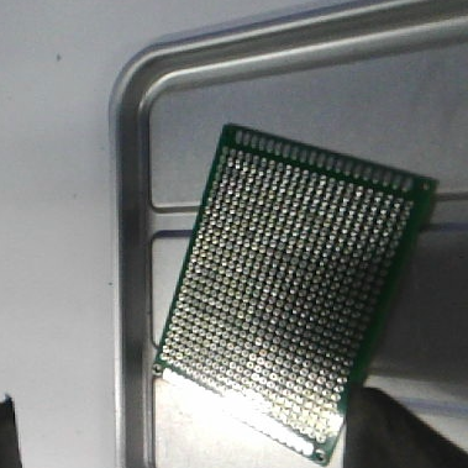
### Checking alignment with the tray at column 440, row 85: does the arm go left or right?
To line up with the tray, the gripper must shift right.

